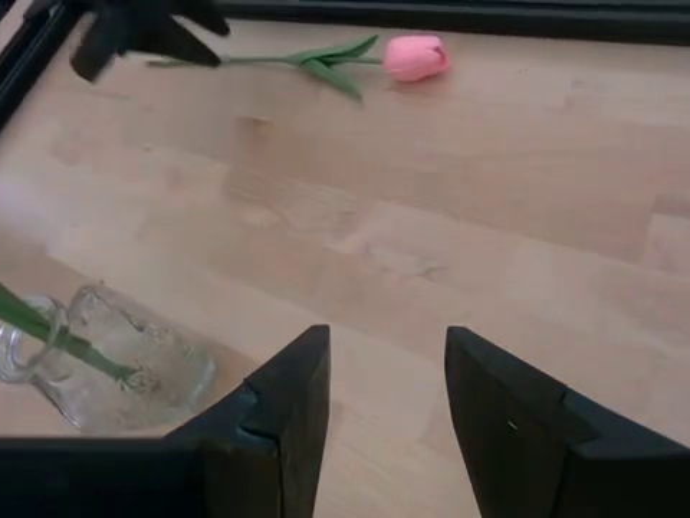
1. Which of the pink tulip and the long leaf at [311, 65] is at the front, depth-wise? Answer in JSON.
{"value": "pink tulip"}
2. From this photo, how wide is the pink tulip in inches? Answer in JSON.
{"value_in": 1.2}
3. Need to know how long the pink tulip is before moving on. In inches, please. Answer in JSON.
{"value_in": 1.9}
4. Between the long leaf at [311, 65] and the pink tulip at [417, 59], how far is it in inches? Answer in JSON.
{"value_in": 4.2}
